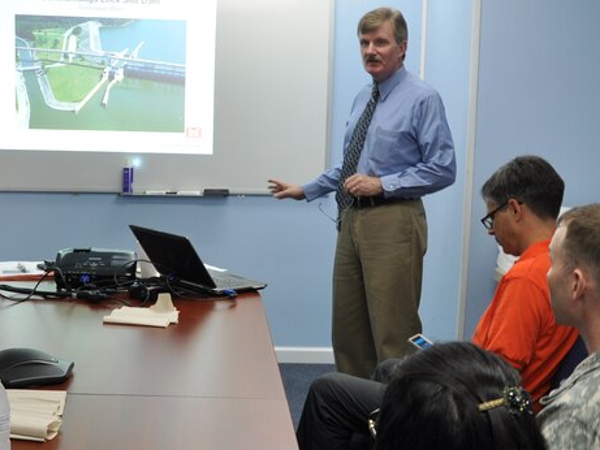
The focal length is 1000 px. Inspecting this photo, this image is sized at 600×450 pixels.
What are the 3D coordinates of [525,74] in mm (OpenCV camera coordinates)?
(982, -662, 4649)

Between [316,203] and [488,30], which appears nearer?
[488,30]

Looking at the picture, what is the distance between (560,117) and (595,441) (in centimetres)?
303

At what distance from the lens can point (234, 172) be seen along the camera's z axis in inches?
221

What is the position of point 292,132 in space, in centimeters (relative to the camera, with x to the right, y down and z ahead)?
(-5, -51, 558)

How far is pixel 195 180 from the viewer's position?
5590 mm

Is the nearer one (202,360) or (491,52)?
(202,360)

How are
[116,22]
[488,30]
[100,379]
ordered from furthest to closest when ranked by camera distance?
[116,22] > [488,30] > [100,379]

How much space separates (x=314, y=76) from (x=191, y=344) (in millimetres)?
2792

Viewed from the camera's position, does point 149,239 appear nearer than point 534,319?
No

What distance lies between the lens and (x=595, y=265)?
7.14ft

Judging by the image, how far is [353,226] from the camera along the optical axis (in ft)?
14.4

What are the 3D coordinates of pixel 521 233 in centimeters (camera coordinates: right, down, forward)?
(66, 3, 315)

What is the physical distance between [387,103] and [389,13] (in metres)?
0.37

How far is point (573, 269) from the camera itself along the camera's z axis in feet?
7.27

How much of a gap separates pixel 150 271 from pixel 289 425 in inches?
70.0

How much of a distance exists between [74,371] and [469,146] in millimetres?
2506

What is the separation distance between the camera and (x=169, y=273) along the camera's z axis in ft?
12.6

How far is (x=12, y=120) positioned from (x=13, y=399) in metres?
3.54

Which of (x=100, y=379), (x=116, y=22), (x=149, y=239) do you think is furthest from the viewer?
(x=116, y=22)

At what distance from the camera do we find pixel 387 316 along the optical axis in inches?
170

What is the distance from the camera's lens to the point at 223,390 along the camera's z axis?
2557mm

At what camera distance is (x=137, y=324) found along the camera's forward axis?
3247mm
